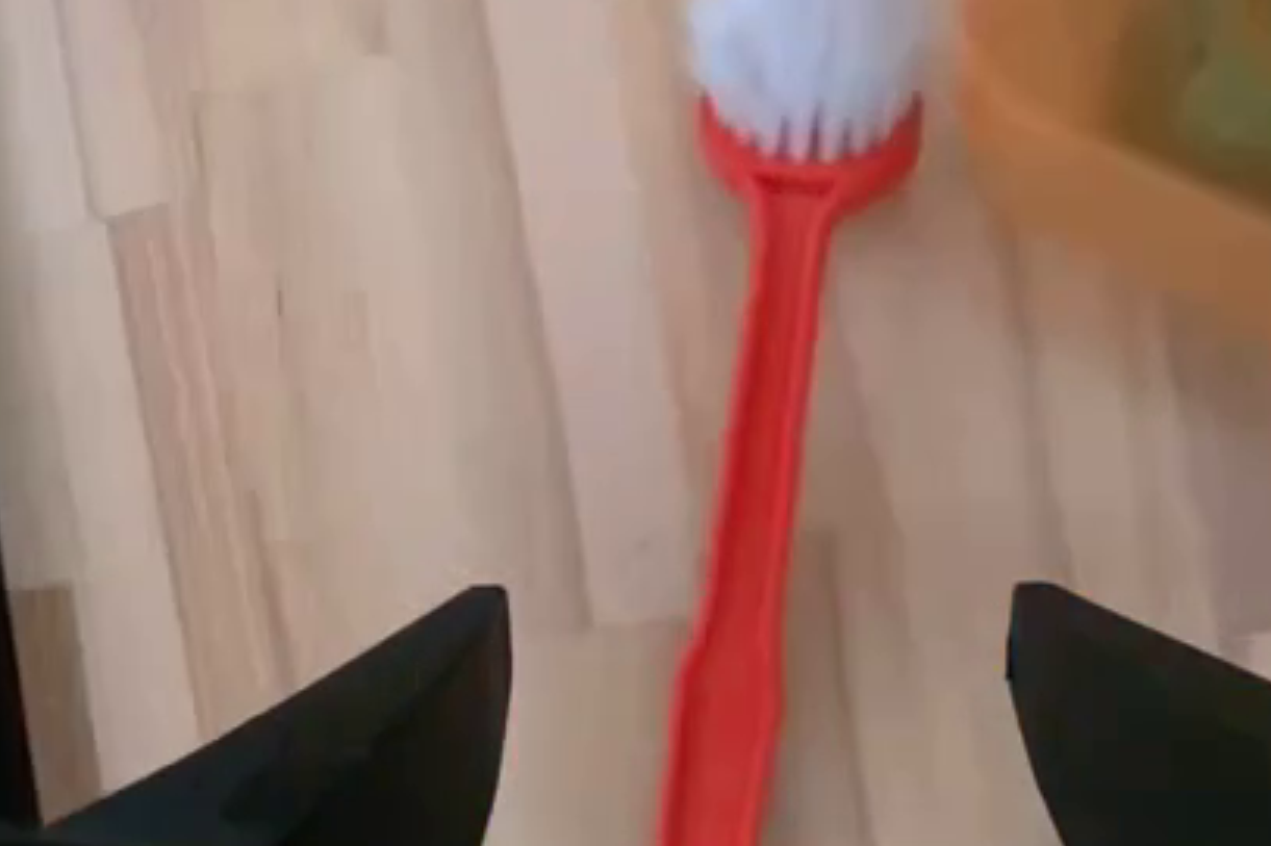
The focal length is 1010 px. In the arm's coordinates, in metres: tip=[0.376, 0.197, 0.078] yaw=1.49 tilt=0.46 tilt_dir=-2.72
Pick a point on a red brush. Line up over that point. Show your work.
Red brush: pixel (747, 516)
Going straight down, the gripper lands at: (836, 585)
Gap right in the picture ≈ -0.014 m
Gap up in the picture ≈ 0.013 m
Picture right, in the arm's axes = (cos(yaw), sin(yaw)) = (cos(1.49), sin(1.49)) = (0.081, 0.997)
Picture up, in the arm's axes = (-sin(yaw), cos(yaw)) = (-0.997, 0.081)
Move = gap right × picture right + gap up × picture up = -0.014 × (0.081, 0.997) + 0.013 × (-0.997, 0.081) = (-0.014, -0.013) m
New position = tip + move = (0.376, 0.197) + (-0.014, -0.013) = (0.362, 0.184) m
Length of the move = √((-0.014)² + (-0.013)²) = 0.019 m
Lined up to begin with (within 0.02 m)? 0.019 < 0.02, so yes
